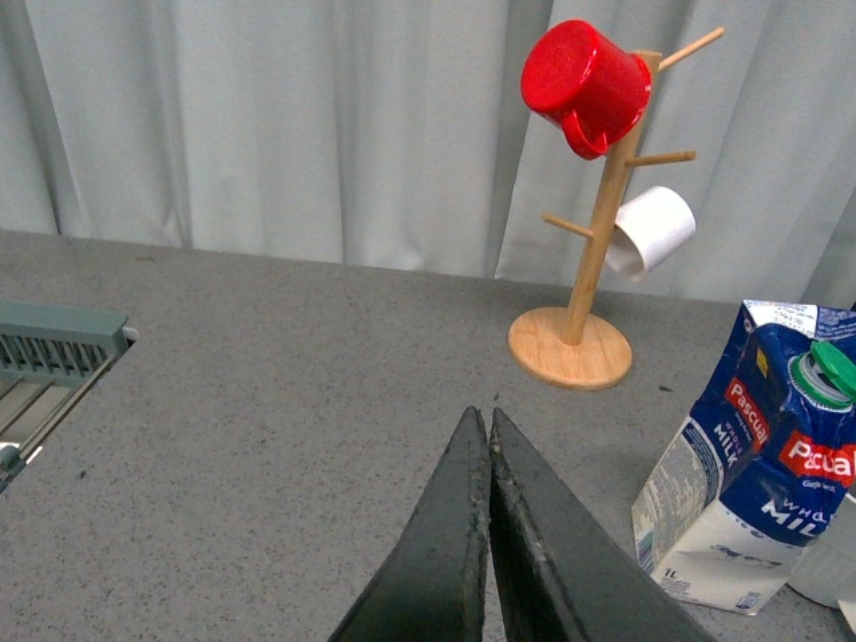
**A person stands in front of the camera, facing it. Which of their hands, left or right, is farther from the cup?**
right

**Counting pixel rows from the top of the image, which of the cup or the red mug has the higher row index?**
the cup

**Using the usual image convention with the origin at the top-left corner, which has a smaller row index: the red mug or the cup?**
the red mug

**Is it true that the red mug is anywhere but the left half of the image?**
yes

